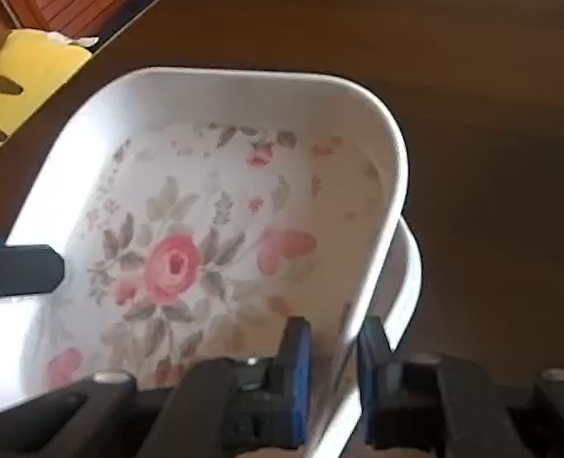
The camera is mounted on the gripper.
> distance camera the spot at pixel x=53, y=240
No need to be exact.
about 20 centimeters
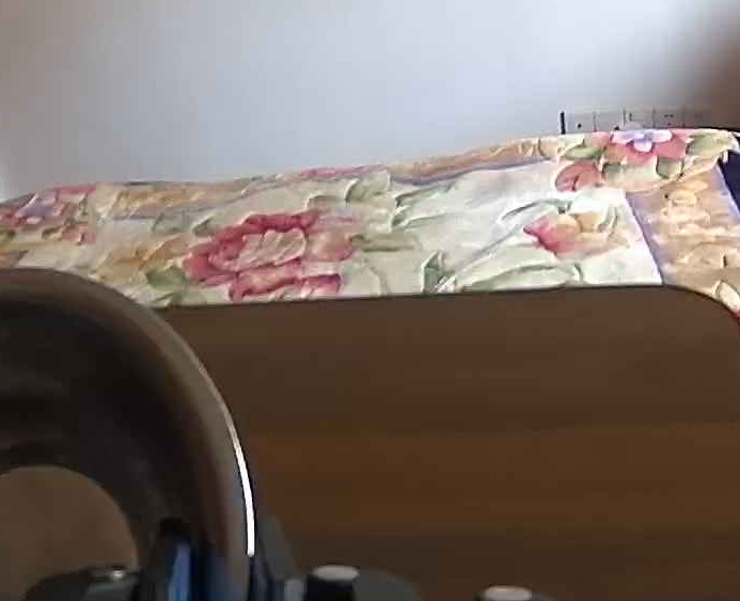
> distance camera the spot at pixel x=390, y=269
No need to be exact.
about 106 centimeters
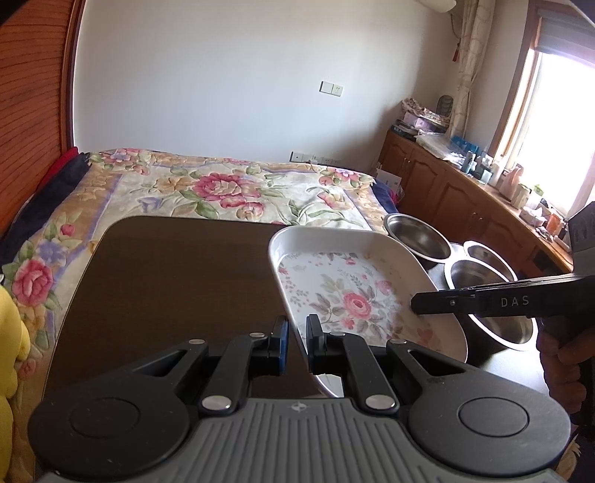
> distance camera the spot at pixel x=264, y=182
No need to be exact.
about 114 centimeters
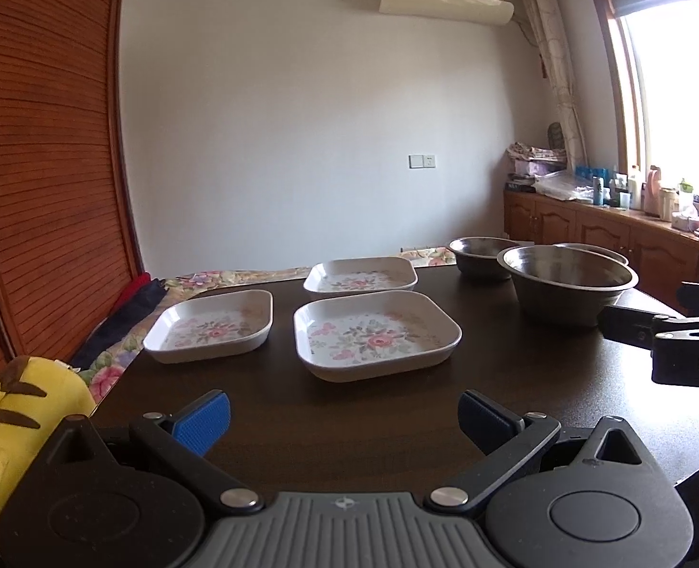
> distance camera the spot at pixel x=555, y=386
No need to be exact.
about 24 centimeters
